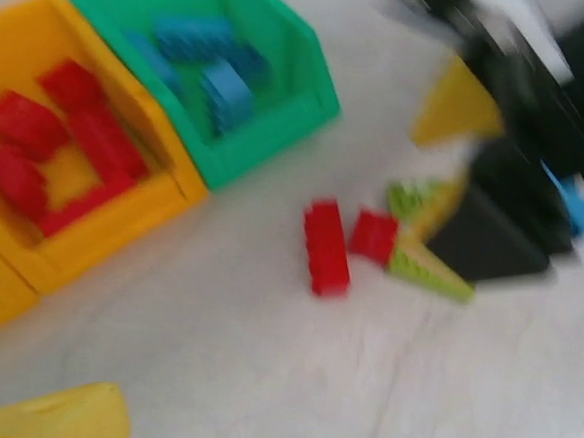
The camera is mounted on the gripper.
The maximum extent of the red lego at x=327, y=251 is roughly 66 mm.
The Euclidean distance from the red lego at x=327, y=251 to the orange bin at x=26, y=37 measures 263 mm.
